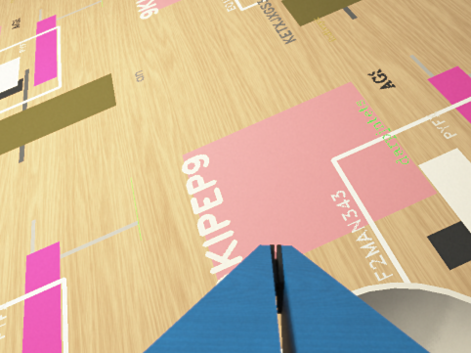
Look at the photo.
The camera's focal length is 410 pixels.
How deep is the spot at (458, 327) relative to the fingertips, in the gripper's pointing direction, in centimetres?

5.1 centimetres

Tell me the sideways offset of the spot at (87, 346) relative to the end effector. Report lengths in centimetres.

12.8 centimetres left

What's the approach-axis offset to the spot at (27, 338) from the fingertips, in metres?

0.110 metres

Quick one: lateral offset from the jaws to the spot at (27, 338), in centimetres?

17.9 centimetres left

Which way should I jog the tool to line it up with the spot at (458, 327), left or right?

Right

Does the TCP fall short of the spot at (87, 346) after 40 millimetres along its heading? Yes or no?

Yes

